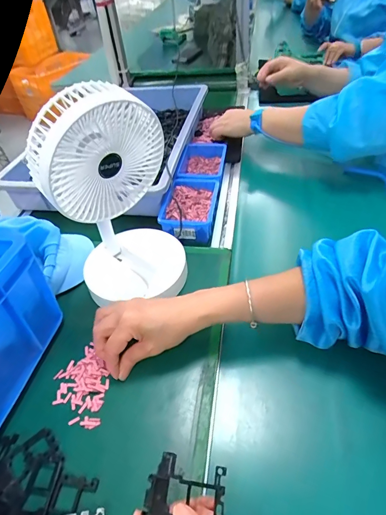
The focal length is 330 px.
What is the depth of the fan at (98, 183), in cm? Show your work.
Edges: (82, 81), (122, 300)
True size ≈ 29.4 cm
Apparent size = √((122 − 82)² + (300 − 81)²) = 223 px
Distance = focal length × true size ÷ apparent size = 330 × 29.4 ÷ 223 = 43.5 cm
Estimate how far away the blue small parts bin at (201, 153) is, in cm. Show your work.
Edges: (179, 161), (224, 161)
True size ≈ 10.2 cm
Apparent size = 224 − 179 = 45 px
Distance = focal length × true size ÷ apparent size = 330 × 10.2 ÷ 45 = 74.8 cm
